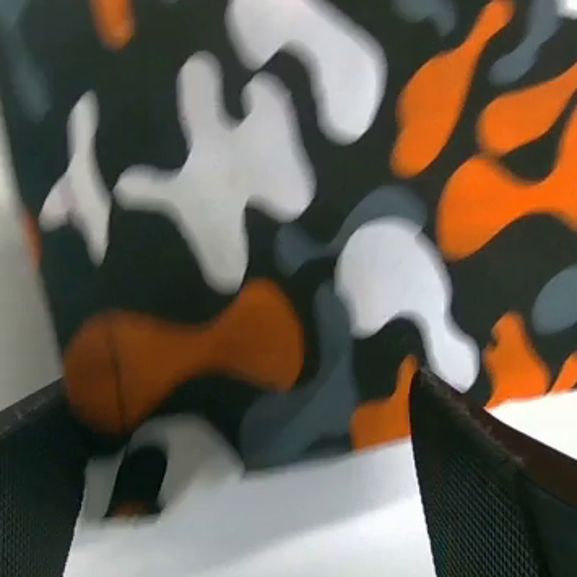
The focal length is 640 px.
Can you see if the cloth at column 334, row 151 is left of the fingertips? Return a boolean.

False

Along the approach direction, how far must the gripper still advance to reach the cloth at column 334, row 151? Give it in meters.

0.045 meters.

